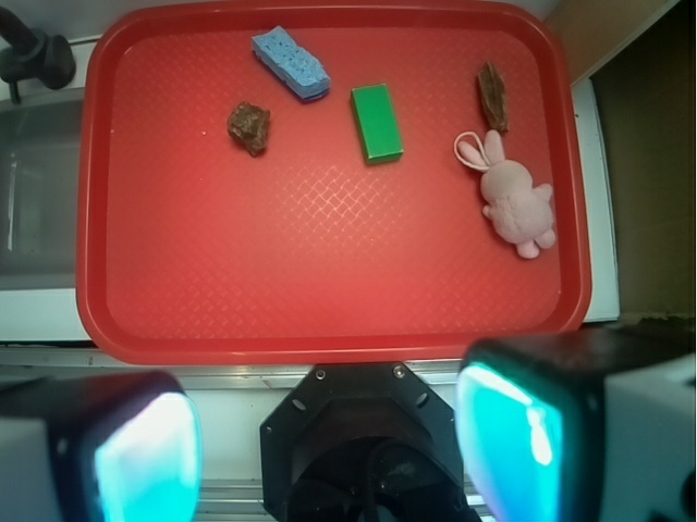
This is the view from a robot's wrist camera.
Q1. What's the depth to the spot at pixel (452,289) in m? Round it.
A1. 0.29

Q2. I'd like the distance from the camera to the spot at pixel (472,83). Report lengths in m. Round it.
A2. 0.30

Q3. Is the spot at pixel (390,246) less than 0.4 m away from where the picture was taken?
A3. Yes.

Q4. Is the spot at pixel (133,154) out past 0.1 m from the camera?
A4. Yes.

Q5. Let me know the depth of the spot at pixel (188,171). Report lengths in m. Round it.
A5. 0.29

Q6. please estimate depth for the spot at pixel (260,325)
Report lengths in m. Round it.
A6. 0.28

